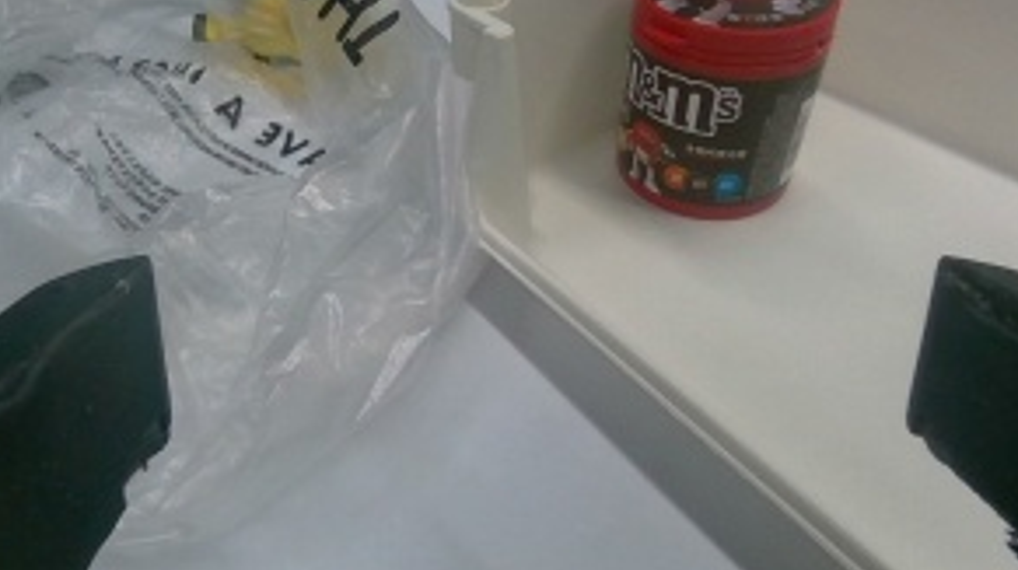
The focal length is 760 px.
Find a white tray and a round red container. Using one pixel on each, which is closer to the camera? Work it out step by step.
White tray: pixel (1005, 148), depth ≈ 28.6 cm
Round red container: pixel (736, 8), depth ≈ 22.9 cm
Comparison: 22.9 < 28.6
Closer: round red container
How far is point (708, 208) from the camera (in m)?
0.27
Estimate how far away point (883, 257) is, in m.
0.26
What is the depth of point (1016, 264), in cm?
25.2
